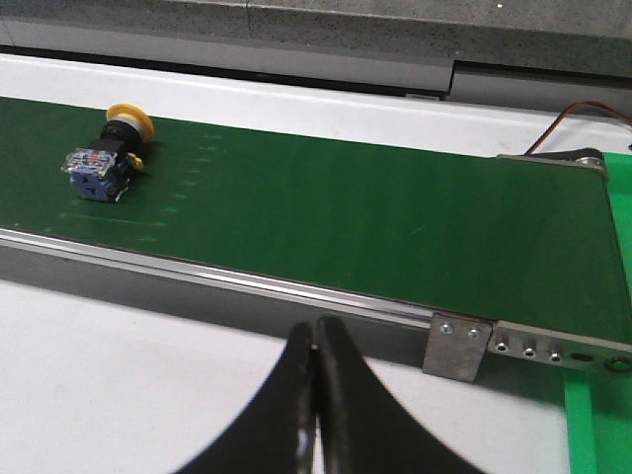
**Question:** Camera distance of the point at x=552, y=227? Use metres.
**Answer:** 0.322

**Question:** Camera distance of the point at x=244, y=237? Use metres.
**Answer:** 0.327

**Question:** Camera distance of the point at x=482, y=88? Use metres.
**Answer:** 0.531

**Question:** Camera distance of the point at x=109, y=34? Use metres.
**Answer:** 0.598

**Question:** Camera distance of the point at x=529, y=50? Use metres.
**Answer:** 0.472

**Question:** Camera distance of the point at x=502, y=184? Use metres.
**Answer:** 0.352

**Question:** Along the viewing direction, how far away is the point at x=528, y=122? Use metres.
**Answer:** 0.514

